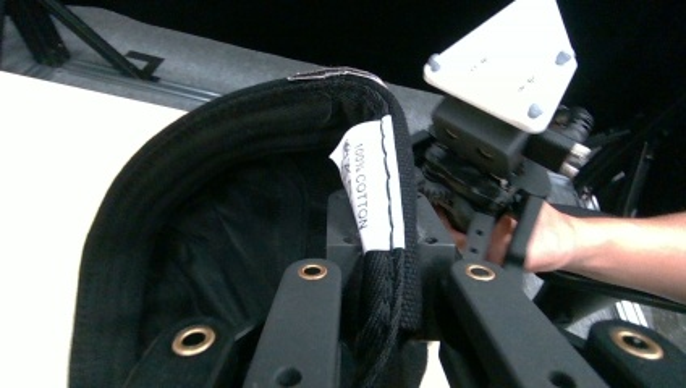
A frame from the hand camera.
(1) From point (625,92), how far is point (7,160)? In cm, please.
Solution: 149.4
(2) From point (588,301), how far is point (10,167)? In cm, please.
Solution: 58.7
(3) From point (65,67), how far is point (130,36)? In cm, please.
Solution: 23.5
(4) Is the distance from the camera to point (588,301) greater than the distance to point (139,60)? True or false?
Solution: false
